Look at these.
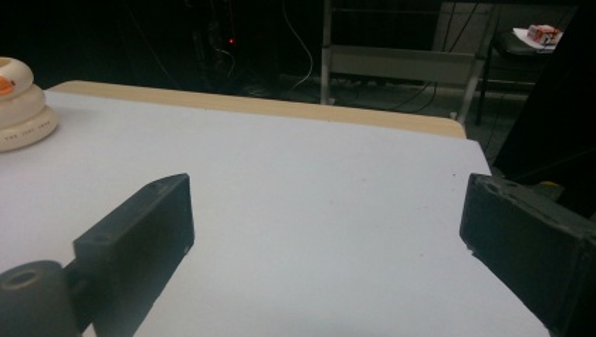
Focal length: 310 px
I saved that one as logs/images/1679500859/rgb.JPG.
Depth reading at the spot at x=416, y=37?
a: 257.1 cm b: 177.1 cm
b
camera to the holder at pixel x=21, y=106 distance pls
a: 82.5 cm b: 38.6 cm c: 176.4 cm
b
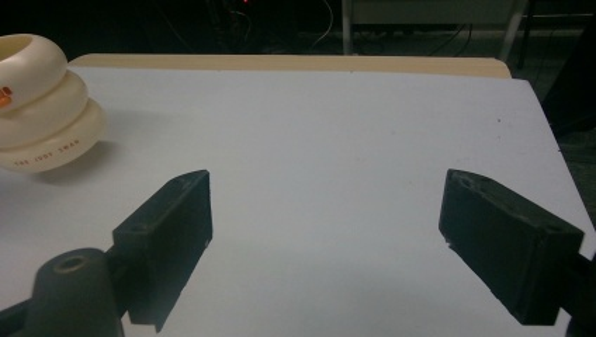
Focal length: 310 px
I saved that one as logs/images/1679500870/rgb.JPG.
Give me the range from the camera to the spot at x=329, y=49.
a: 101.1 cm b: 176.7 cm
b
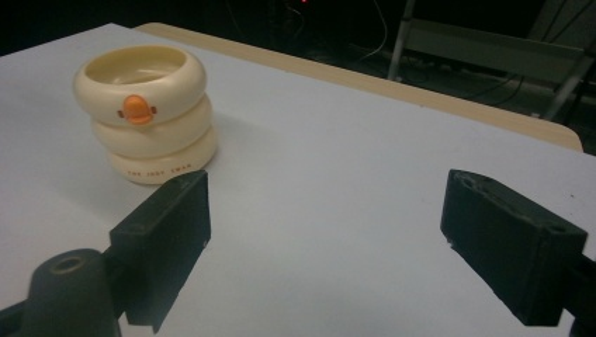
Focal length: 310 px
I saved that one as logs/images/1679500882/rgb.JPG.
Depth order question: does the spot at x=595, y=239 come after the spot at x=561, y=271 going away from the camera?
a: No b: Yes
b
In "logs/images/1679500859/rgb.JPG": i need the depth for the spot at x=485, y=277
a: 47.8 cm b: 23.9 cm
b
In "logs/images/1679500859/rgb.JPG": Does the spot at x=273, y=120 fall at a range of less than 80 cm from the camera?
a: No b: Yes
b
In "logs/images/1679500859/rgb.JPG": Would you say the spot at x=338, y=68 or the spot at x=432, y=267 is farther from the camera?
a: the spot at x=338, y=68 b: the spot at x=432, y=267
a
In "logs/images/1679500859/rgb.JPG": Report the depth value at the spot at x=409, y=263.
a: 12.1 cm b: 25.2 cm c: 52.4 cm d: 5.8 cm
b
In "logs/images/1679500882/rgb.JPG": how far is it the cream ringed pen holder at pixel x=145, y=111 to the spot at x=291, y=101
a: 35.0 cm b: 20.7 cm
b
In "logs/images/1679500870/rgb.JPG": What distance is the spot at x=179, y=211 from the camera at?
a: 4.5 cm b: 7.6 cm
b
